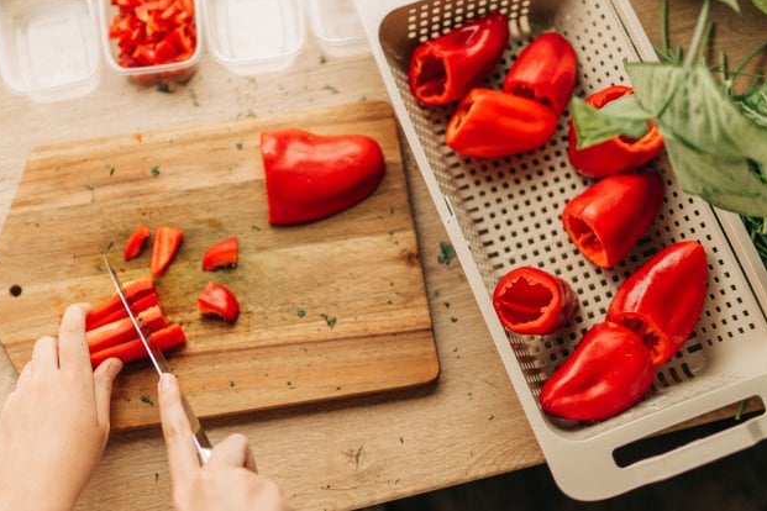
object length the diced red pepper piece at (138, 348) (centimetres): 7.9
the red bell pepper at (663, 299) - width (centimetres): 6.3
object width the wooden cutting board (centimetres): 25.2
